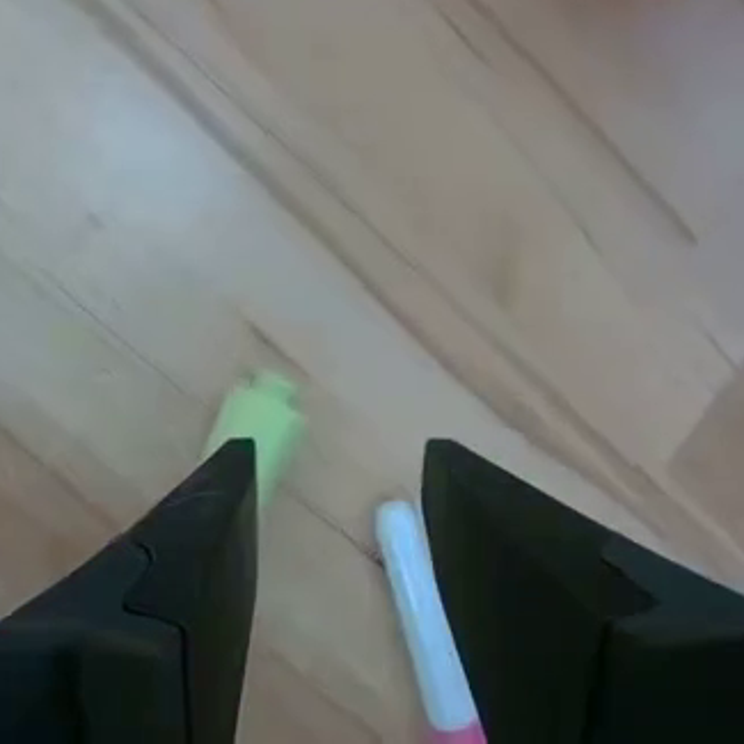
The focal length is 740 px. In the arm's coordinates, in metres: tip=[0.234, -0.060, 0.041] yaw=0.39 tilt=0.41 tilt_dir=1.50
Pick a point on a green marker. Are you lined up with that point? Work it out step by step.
Green marker: pixel (259, 415)
Spot straight below the gripper: (266, 417)
Gap right in the image ~ -0.002 m
Gap up in the image ~ 0.001 m
Image right, in the arm's axes = (cos(yaw), sin(yaw)) = (cos(0.39), sin(0.39)) = (0.925, 0.380)
Image up, in the arm's axes = (-sin(yaw), cos(yaw)) = (-0.380, 0.925)
Move = gap right * image right + gap up * image up = -0.002 * (0.925, 0.380) + 0.001 * (-0.380, 0.925) = (-0.002, 0.000) m
New position = tip + move = (0.234, -0.060) + (-0.002, 0.000) = (0.232, -0.060) m
Distance to move = sqrt((-0.002)**2 + 0.000**2) = 0.002 m
Lined up (within 0.02 m)? 0.002 < 0.02, so yes
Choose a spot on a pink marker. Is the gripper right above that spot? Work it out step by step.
Pink marker: pixel (447, 701)
Spot straight below the gripper: (266, 417)
Gap right in the image ~ 0.040 m
Gap up in the image ~ -0.064 m
Image right, in the arm's axes = (cos(yaw), sin(yaw)) = (cos(0.39), sin(0.39)) = (0.925, 0.380)
Image up, in the arm's axes = (-sin(yaw), cos(yaw)) = (-0.380, 0.925)
Move = gap right * image right + gap up * image up = 0.040 * (0.925, 0.380) + (-0.064) * (-0.380, 0.925) = (0.061, -0.044) m
New position = tip + move = (0.234, -0.060) + (0.061, -0.044) = (0.295, -0.104) m
Distance to move = sqrt(0.061**2 + (-0.044)**2) = 0.075 m
Lined up (within 0.02 m)? 0.075 >= 0.02, so no
